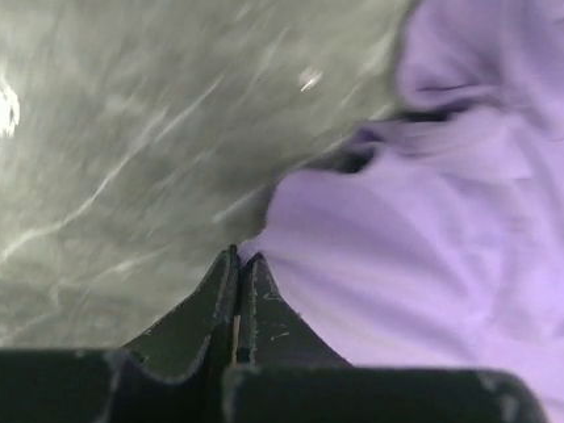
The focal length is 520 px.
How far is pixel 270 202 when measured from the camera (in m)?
0.213

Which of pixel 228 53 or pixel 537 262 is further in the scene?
pixel 537 262

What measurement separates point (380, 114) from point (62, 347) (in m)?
0.164

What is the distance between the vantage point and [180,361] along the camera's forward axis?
0.240 ft

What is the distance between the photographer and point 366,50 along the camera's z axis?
193 millimetres

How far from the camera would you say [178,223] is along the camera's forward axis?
20.3cm

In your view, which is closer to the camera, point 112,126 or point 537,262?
point 112,126

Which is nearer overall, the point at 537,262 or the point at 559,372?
the point at 537,262

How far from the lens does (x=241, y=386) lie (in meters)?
0.033

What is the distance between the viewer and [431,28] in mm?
195

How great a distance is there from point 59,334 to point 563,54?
0.232 meters

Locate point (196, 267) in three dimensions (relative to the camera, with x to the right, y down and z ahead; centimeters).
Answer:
(-3.6, 2.3, 21.7)

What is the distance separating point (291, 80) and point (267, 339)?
0.125 meters

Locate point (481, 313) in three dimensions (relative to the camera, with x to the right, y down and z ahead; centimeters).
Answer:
(10.4, 5.3, 27.1)

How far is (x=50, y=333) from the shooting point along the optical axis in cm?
20.9

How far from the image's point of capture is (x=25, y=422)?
1.21 inches

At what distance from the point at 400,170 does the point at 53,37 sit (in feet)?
0.451

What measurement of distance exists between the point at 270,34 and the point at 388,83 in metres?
0.054

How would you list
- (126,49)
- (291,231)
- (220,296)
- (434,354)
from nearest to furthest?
(220,296)
(126,49)
(291,231)
(434,354)

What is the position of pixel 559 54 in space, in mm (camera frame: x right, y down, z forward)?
(109, -62, 202)

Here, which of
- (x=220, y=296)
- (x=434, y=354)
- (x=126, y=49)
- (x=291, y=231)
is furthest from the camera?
(x=434, y=354)

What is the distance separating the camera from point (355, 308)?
0.225 m

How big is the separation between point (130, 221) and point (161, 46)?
67mm
